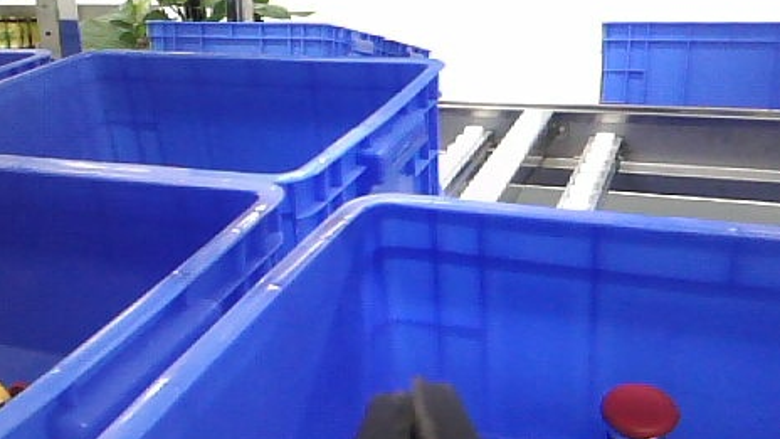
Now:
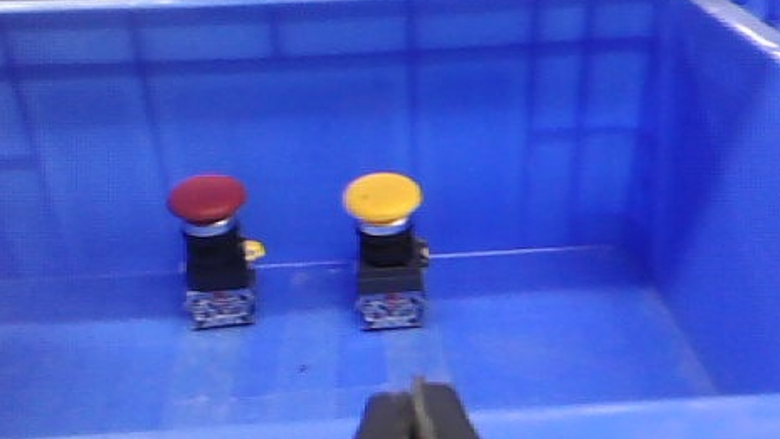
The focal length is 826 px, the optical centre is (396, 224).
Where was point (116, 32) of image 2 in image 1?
[579, 241]
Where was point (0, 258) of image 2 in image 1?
hidden
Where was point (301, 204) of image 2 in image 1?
[725, 421]
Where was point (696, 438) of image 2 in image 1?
out of view
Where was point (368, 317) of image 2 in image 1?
out of view
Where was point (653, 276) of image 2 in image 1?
out of view
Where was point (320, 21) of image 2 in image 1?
out of view
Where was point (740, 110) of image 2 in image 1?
out of view
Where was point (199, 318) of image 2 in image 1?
out of view
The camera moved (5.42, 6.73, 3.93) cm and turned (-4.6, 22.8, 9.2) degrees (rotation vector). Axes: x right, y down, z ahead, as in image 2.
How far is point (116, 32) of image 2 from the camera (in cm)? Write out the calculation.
In image 1: (579, 241)
Lens distortion: small
Without the rotation = (579, 241) rotated by (4.6, -22.8, -9.2) degrees = (242, 171)
Parallax in y = 171 − 32 = 139 px
Pixels from centre = 171 − 224 = -53 px
Depth = (focal length × move down − pixels from centre × move ahead) ÷ parallax = (826 × 6.73 − (-53) × 3.93) ÷ 139 = (5558.98 − (-208.29)) ÷ 139 = 5767.27 ÷ 139 = 41.5 cm
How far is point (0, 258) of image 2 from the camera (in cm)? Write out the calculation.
In image 1: hidden, so can't triangulate
Depth ≈ 47.7 cm
